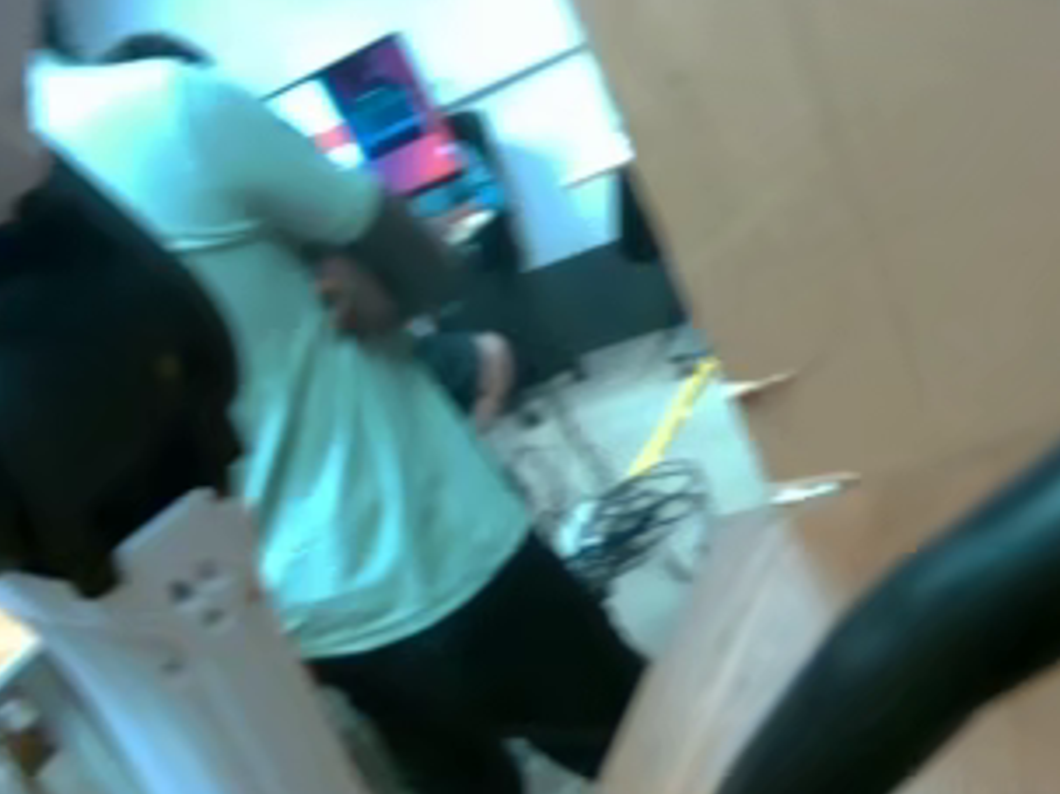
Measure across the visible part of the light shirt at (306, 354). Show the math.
True span ≈ 60.0 cm
Opposite edges: (161, 61), (437, 618)
Span in the image = √((437 − 161)² + (618 − 61)²) = 622 px
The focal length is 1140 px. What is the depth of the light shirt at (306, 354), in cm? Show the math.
Distance = focal length × true span / span in the image = 1140 × 60.0 / 622 = 110.0 cm
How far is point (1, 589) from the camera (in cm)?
30.8
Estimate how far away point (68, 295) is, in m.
0.297
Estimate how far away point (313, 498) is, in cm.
116.9
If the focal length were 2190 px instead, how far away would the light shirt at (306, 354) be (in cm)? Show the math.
Distance = focal length × true span / span in the image = 2190 × 60.0 / 622 = 211.3 cm
